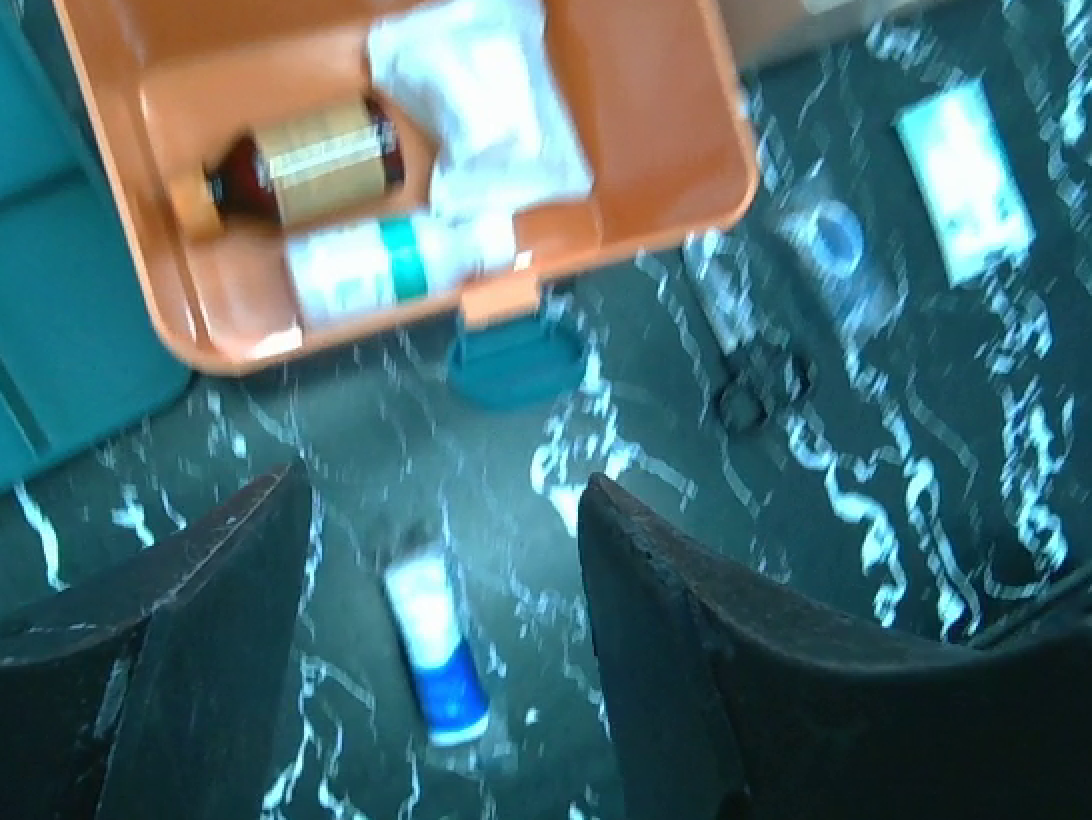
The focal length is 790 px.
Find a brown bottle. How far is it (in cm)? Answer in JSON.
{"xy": [319, 163], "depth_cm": 32.9}
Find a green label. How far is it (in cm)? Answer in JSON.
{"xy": [395, 229], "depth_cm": 33.6}
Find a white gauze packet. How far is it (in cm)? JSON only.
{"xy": [461, 59], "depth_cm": 35.8}
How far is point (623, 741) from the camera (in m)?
0.11
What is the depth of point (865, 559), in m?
0.43
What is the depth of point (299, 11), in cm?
34.7
